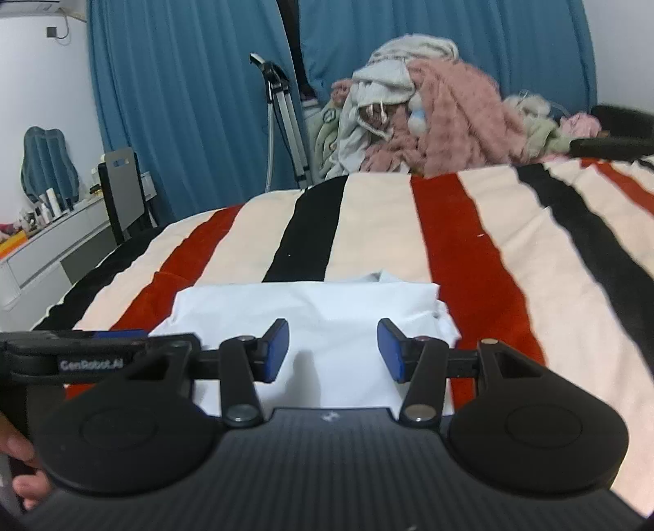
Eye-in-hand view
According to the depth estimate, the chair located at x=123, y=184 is 1157mm from the camera.
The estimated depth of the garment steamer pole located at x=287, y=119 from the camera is 1236mm.
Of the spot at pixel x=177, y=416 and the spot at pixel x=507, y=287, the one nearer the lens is the spot at pixel x=177, y=416.
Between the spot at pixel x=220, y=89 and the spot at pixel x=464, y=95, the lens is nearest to the spot at pixel x=464, y=95.
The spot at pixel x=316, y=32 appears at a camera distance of 1181mm.
